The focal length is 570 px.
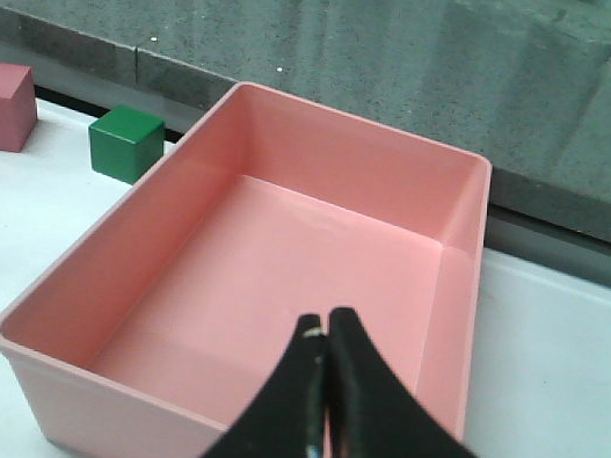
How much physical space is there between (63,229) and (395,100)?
32.4 centimetres

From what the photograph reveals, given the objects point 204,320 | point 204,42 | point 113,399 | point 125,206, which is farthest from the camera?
point 204,42

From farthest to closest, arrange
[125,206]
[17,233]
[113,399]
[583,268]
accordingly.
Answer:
1. [583,268]
2. [17,233]
3. [125,206]
4. [113,399]

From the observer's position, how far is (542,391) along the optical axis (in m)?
0.432

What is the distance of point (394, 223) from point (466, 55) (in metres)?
0.265

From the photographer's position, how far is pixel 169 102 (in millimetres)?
561

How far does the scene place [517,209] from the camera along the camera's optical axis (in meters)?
0.503

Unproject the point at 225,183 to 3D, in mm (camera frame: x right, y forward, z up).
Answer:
(-75, 535, 43)

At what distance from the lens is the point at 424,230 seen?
535 mm

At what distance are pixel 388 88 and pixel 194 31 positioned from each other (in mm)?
211

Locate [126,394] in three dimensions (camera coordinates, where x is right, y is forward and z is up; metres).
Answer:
(-0.084, 0.278, -0.078)

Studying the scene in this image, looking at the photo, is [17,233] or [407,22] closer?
[17,233]

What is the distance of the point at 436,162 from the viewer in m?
0.489

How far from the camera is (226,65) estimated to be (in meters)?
0.545

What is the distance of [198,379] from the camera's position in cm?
38.9

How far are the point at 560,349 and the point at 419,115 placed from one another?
0.789 ft

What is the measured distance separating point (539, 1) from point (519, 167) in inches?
20.21

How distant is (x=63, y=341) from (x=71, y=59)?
12.99 inches

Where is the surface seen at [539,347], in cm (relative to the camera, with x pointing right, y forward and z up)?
(19.1, 46.2, -9.6)

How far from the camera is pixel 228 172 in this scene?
0.532 meters

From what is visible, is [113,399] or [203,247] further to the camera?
[203,247]

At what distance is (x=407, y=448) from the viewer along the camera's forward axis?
0.069m

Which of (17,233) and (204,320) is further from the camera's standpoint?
(17,233)
